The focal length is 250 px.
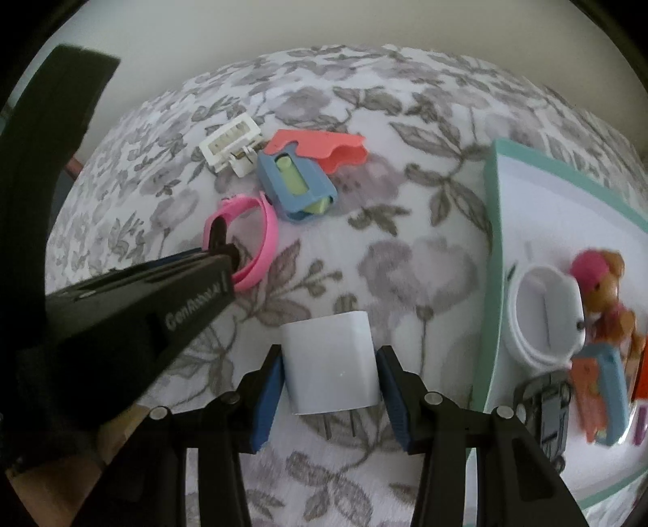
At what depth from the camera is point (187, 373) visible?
143mm

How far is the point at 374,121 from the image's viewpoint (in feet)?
0.565

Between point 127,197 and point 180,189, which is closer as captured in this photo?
point 180,189

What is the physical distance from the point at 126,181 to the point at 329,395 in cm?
37.5

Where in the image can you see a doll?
[604, 284]

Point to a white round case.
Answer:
[543, 316]

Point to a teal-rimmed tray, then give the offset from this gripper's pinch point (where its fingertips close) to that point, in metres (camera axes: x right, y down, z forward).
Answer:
(497, 243), offset (0.084, -0.058, -0.025)

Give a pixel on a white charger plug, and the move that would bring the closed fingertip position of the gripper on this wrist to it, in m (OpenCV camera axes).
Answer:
(330, 377), offset (0.000, 0.002, -0.029)

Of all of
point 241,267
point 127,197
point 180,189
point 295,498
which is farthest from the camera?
point 127,197

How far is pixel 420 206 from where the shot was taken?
144 mm

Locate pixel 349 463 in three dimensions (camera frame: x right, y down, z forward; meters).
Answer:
(0.011, 0.097, 0.111)

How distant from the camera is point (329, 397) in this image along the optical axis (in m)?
0.098

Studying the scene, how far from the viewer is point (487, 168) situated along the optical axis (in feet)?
0.421

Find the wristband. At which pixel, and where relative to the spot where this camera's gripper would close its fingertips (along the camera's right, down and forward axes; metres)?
(267, 235), offset (-0.035, -0.065, 0.007)

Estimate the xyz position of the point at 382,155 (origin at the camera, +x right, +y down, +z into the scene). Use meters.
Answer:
(0.040, -0.095, 0.161)

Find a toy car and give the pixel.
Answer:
(547, 405)

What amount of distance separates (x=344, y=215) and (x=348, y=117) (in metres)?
0.104

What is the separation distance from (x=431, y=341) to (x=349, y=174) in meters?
0.120

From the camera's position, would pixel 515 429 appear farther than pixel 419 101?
No

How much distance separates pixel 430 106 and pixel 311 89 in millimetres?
125

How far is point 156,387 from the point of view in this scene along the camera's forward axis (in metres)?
0.145

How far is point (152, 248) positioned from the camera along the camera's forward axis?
0.184 metres

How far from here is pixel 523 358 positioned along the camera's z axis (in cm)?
9.0
